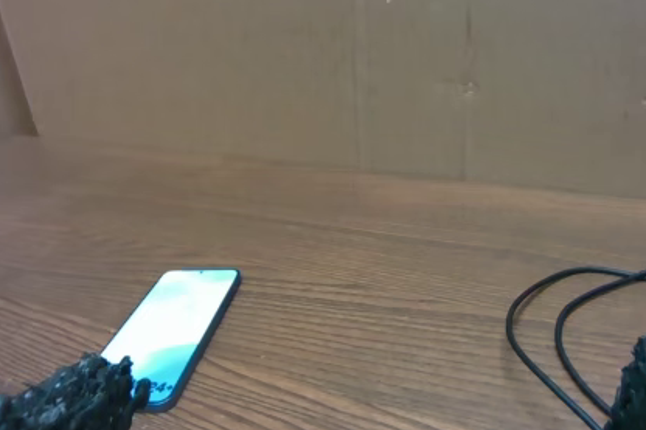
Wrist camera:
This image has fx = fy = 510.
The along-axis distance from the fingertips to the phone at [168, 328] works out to 24.7 cm.
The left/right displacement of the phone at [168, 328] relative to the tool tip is 16.6 cm left.
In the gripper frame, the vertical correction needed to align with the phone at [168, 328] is 18.7 cm down.
